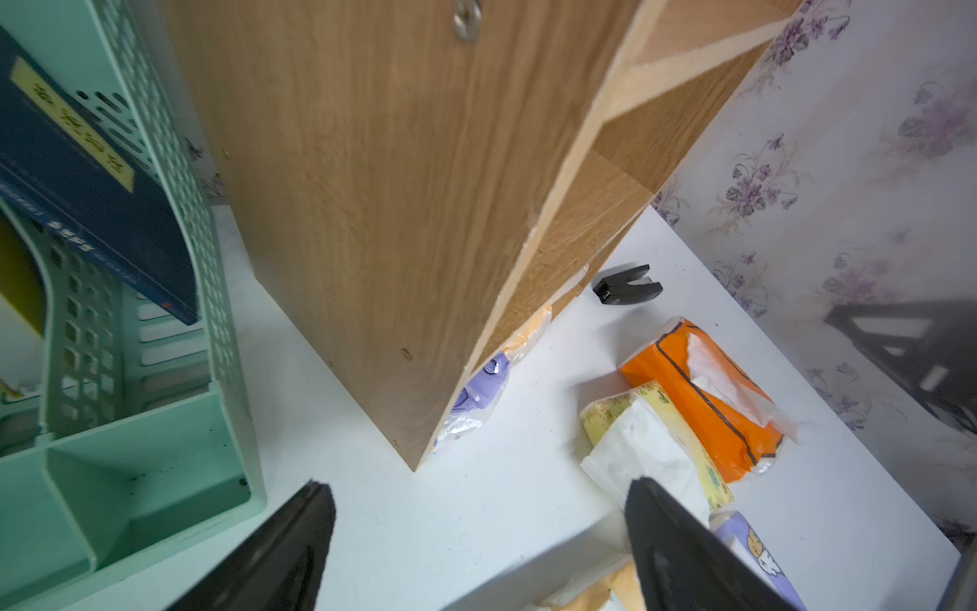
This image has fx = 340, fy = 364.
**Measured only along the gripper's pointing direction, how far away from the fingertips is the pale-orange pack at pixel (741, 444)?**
19 centimeters forward.

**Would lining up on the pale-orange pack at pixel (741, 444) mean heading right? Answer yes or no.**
Yes

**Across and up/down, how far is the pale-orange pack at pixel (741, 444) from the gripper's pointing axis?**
26 centimeters right / 19 centimeters down.

